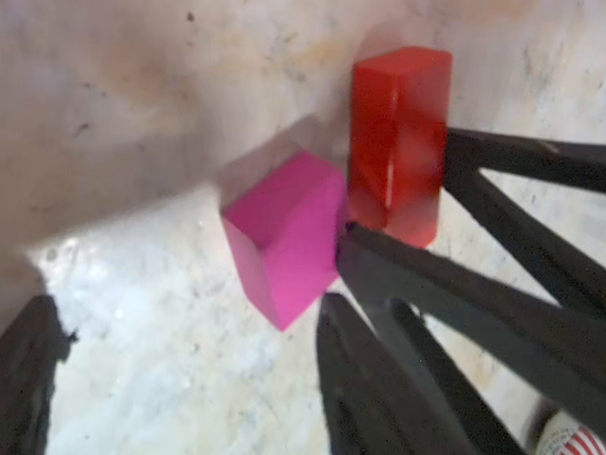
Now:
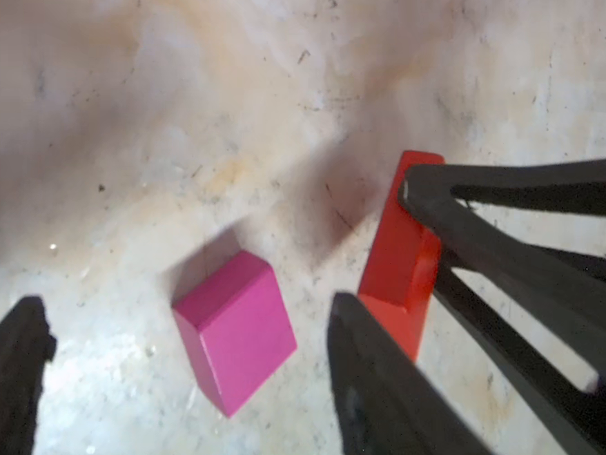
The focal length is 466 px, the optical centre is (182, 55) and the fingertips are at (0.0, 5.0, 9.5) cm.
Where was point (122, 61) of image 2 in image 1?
out of view
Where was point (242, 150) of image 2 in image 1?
[339, 31]
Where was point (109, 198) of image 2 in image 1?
[196, 33]
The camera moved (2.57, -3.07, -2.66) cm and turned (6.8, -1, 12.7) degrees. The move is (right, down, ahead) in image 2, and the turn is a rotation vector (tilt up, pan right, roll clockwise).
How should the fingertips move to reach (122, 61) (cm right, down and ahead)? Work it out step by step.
In image 1: out of view, so can't triangulate
Estimated depth ~ 13.4 cm
Right of the camera = (x - centre x) * depth / focal length = (122 - 182) * 13.4 / 466 = -1.7 cm
Down from the camera = (y - centre y) * depth / focal length = (61 - 55) * 13.4 / 466 = 0.2 cm
Offset = (right, down, depth) - fingertips = (-1.7, 0.2, 13.4) - (0.0, 5.0, 9.5) = (-1.7, -4.8, 3.9) cm
Between the fingers? no
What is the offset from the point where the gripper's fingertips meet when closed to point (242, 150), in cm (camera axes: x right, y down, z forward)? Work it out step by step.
In image 1: (339, 31)
Lens distortion: small
Corrected for the turn = (339, 31) rotated by (-6.8, 1, -12.7) degrees = (344, 51)
Disparity in x = 344 - 242 = 102 px
Pixels from centre = 344 - 182 = 162 px
Depth = (focal length * move right - pixels from centre * move ahead) / disparity = (466 * 2.57 - 162 * (-2.66)) / 102 = (1197.62 - (-430.92)) / 102 = 1628.54 / 102 = 16.0 cm
Right of the camera ~ 2.1 cm
Down from the camera ~ 3.1 cm
Offset = (right, down, depth) - fingertips = (2.1, 3.1, 16.0) - (0.0, 5.0, 9.5) = (2.1, -1.9, 6.5) cm
Between the fingers? no
